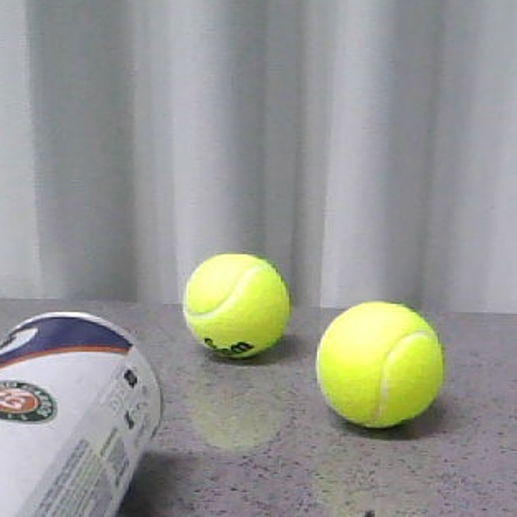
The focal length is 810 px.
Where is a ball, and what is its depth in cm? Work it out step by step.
Location: (379, 357)
Edge pixels: (316, 365), (443, 365)
Size in pixels = 443 - 316 = 127 px
Real size ~ 6.6 cm
Distance from the camera = focal length * real size / size in pixels = 810 * 6.6 / 127 = 42.1 cm
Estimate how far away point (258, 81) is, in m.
0.630
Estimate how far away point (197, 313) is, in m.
0.507
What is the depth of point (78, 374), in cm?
29.5
